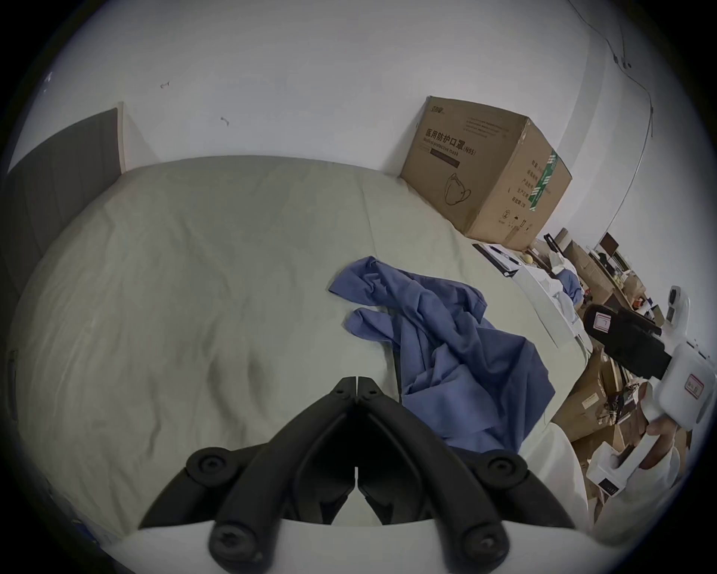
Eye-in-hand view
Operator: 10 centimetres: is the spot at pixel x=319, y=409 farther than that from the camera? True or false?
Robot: False
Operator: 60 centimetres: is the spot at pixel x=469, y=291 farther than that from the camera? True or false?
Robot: False
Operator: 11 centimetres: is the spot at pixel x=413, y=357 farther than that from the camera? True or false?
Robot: True
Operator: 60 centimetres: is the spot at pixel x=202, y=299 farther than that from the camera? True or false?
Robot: False
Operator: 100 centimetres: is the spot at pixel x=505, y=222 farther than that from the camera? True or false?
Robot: False
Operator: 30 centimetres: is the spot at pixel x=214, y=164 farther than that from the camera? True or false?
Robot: True
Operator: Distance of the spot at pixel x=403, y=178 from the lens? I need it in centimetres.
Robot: In this image, the depth of the spot at pixel x=403, y=178 is roughly 104.8 centimetres.
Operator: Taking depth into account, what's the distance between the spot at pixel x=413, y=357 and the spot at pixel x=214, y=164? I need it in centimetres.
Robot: The spot at pixel x=214, y=164 lies at a distance from the spot at pixel x=413, y=357 of about 90.6 centimetres.
